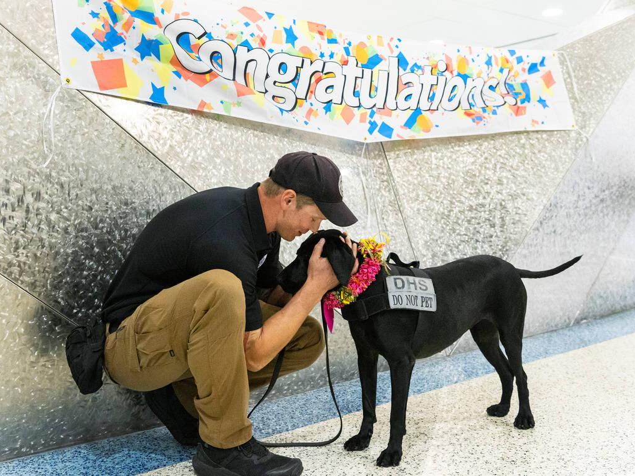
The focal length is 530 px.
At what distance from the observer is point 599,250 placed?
3.52 m

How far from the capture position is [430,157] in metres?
2.80

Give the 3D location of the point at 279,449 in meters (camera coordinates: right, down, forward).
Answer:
(-0.12, 0.67, 1.69)

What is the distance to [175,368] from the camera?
1.49 metres

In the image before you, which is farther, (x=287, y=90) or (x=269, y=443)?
(x=287, y=90)

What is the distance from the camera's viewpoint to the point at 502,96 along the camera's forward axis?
2958 millimetres

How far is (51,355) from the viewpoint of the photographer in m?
1.71

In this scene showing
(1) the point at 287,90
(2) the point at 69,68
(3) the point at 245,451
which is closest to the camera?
(3) the point at 245,451

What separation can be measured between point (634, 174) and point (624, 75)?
66 centimetres

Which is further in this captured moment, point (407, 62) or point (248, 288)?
point (407, 62)

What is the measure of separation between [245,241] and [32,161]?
0.76 m

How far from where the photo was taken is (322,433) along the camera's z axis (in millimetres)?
1833

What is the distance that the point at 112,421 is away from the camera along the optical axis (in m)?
1.83

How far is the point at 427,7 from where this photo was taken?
112 inches

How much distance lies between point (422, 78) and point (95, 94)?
5.02 feet

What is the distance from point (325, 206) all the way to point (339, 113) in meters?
0.94

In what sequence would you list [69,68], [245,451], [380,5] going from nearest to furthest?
1. [245,451]
2. [69,68]
3. [380,5]

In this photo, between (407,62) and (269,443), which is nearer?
(269,443)

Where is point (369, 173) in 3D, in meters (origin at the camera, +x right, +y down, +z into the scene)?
(0.25, -0.31, 2.58)

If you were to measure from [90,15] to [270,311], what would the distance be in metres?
1.15

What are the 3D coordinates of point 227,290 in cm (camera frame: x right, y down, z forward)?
(-23, 14, 137)

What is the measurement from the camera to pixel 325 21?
246 cm

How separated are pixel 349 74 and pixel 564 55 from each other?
162 centimetres
